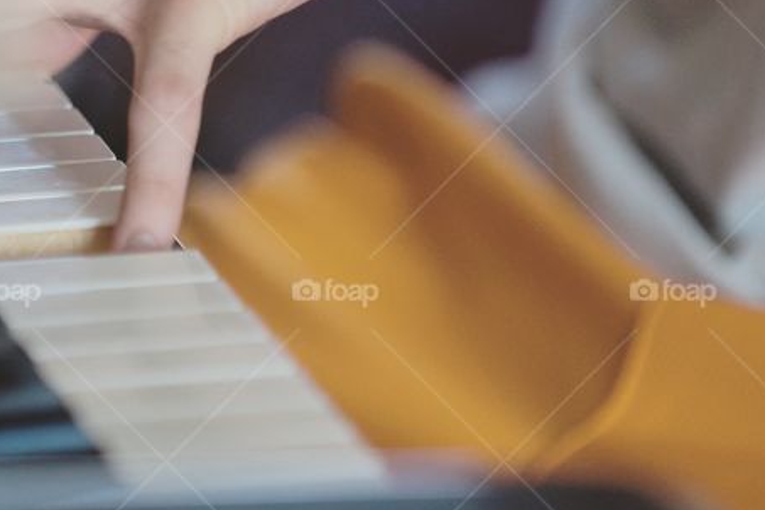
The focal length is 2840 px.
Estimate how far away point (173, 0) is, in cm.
67.2
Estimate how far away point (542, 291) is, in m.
0.800
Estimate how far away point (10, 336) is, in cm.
56.9
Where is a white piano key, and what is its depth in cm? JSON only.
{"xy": [217, 433], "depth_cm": 55.3}
